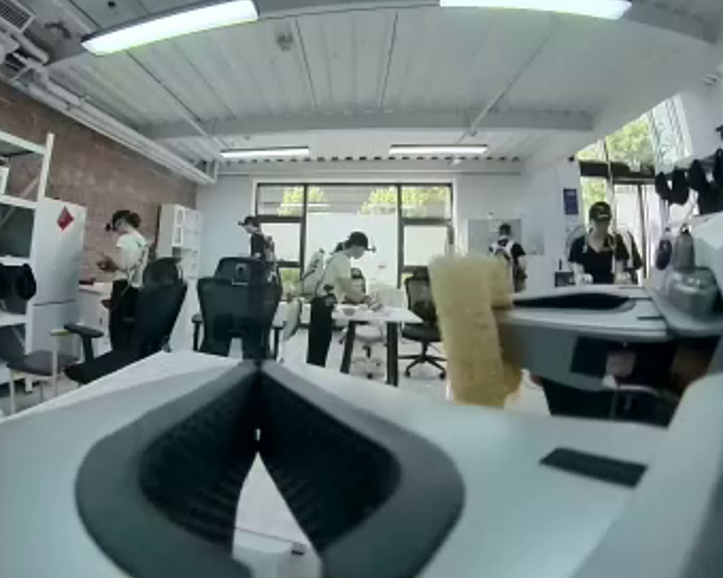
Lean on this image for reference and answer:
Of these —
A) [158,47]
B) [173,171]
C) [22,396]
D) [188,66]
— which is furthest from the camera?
[173,171]

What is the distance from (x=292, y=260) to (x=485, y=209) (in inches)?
119.40

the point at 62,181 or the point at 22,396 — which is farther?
the point at 62,181

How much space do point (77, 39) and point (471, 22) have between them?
297.3 centimetres

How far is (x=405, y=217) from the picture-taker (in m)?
5.004

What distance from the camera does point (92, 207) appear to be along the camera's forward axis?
98.48 inches

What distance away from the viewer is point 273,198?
469.5 centimetres

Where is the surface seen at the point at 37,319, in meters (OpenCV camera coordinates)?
(-2.213, 0.388, 1.560)

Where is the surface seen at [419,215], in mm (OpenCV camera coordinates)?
(922, -1088, 5008)

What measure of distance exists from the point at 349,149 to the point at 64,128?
366.9 centimetres

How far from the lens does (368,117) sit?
3.221 meters

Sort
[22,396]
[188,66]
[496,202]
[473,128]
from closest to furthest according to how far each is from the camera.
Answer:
[22,396] → [188,66] → [473,128] → [496,202]

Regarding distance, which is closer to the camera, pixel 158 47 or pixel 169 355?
pixel 169 355

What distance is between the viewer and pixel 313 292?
285.7cm

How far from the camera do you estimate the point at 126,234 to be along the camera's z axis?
2083 millimetres

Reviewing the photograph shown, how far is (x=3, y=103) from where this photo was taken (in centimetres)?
113.2

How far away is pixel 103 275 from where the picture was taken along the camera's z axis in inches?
111.21

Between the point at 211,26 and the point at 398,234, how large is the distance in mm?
4076

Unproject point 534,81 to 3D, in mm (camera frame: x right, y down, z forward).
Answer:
(1765, -1774, 2633)

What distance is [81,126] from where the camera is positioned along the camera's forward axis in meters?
2.059

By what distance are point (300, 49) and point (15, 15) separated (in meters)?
2.098

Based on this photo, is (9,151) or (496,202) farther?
(496,202)

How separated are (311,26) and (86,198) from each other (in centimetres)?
281.8
